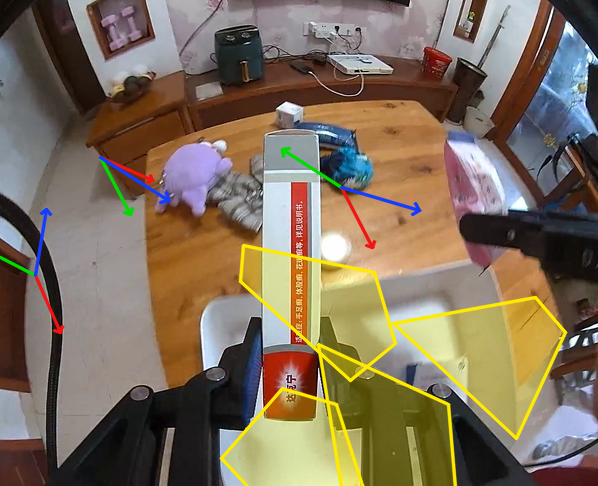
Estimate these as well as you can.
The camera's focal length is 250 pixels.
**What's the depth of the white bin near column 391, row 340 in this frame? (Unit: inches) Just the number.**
10.3

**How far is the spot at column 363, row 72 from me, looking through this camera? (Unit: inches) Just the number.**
42.8

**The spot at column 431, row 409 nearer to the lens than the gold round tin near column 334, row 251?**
yes

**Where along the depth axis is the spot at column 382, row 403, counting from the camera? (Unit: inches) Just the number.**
2.3

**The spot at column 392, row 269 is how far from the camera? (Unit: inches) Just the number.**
11.9

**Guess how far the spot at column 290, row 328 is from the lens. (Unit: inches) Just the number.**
4.0

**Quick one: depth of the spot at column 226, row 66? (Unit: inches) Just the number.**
36.6

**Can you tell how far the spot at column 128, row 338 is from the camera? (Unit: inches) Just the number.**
30.8

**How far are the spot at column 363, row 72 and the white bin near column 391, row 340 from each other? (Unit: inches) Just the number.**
52.4

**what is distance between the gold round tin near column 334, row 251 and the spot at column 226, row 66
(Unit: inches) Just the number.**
43.7

